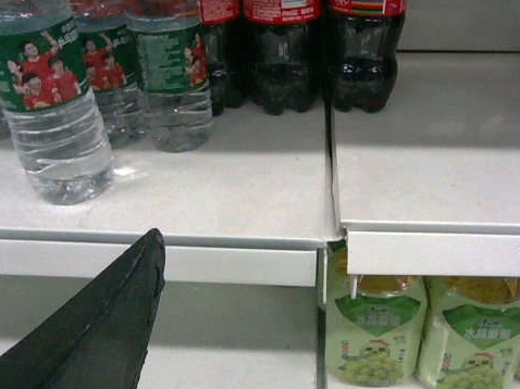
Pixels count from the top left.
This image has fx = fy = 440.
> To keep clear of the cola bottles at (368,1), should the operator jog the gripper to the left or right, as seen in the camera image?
left
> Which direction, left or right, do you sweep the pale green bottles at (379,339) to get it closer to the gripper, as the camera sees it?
left
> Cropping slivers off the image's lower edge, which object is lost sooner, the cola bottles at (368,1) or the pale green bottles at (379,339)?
the pale green bottles
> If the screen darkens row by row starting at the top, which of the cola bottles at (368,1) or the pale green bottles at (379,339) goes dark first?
the cola bottles
